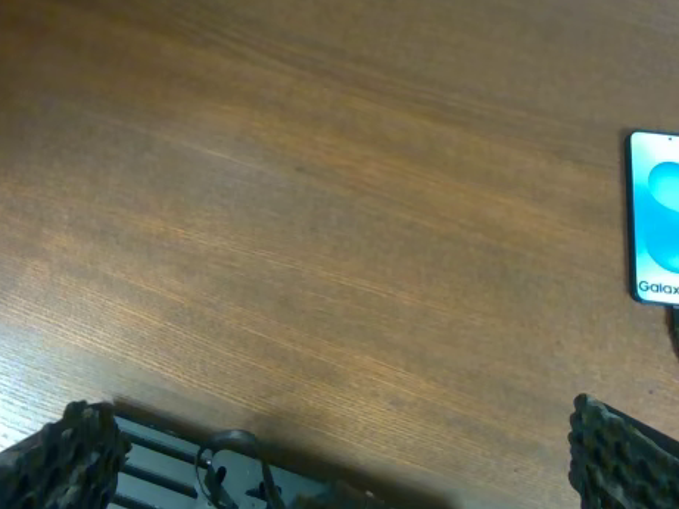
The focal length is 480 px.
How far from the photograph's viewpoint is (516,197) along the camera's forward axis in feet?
1.355

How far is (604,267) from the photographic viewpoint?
39.9cm

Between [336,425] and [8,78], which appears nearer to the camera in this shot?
[336,425]

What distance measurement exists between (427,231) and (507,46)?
0.205m

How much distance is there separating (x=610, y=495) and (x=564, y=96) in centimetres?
43.7

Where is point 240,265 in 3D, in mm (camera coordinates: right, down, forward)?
(-80, 9, 393)

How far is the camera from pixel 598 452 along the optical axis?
3.28 inches

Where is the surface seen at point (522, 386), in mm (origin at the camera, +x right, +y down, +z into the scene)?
(144, 104, 373)

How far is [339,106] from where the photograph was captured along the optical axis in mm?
432

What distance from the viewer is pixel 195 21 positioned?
452 millimetres

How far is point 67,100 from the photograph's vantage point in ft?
1.406

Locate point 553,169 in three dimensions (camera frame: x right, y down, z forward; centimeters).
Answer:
(19.0, -7.5, 42.1)

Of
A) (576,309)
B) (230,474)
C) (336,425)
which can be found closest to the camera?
(230,474)

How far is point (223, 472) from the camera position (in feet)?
1.079

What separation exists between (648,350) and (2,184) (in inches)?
21.88

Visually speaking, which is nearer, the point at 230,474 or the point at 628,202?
the point at 230,474

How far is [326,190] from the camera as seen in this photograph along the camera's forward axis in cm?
41.1

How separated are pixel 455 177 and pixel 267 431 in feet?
0.857

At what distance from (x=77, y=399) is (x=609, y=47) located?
56.2 centimetres

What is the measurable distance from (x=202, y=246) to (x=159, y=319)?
0.068m

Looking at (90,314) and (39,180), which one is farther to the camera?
(39,180)

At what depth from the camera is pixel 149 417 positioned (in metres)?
0.362

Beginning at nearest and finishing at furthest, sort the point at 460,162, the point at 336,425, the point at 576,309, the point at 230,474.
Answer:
the point at 230,474 → the point at 336,425 → the point at 576,309 → the point at 460,162
